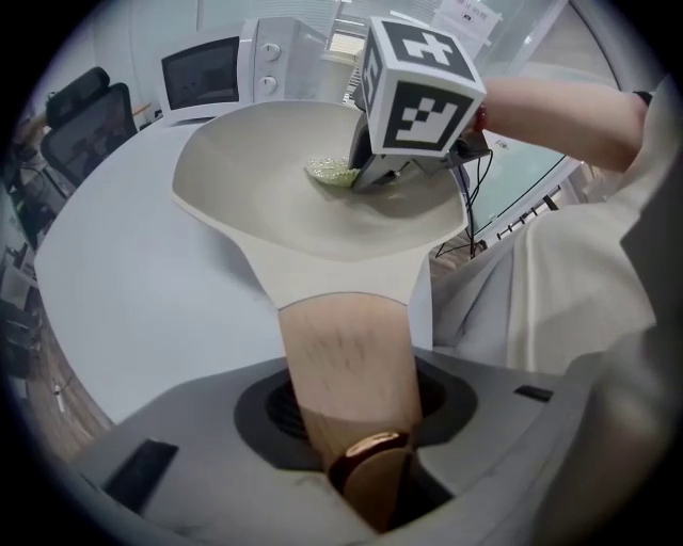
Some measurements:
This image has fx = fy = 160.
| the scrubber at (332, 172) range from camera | 20.8 centimetres |
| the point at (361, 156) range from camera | 18.8 centimetres |
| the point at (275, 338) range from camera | 12.5 centimetres |
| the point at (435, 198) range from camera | 17.2 centimetres |
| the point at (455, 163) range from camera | 14.5 centimetres |
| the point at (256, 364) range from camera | 11.1 centimetres |
